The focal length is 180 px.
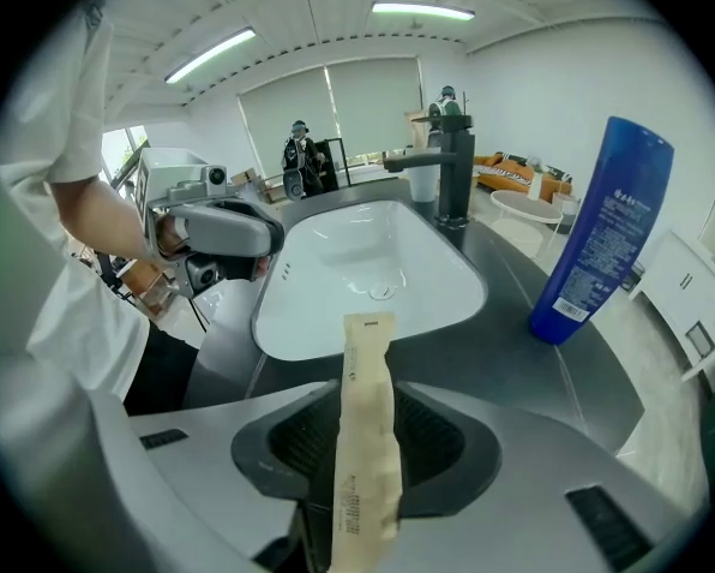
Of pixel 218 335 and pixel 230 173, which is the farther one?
pixel 230 173

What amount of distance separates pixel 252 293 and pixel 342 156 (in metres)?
3.78

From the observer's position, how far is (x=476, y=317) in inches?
7.01

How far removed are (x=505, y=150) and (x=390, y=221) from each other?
3.93 m

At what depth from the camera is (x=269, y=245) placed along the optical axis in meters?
0.13

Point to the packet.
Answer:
(368, 382)

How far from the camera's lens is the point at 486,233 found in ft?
0.92

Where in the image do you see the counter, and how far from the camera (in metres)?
(503,370), 0.132 metres

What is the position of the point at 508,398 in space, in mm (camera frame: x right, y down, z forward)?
(132, 98, 115)

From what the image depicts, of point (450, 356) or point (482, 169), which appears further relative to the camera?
point (482, 169)

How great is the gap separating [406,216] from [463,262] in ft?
0.70

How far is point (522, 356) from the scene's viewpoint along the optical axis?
134 mm

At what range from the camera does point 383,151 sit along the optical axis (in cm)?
344.2

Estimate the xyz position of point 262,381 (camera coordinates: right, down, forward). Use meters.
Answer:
(-0.110, 0.107, 0.179)

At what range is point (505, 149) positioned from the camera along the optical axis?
2.27m

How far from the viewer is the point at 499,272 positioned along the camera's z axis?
212mm

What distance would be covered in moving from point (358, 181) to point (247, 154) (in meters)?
2.44

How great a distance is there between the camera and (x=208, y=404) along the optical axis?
0.17 meters
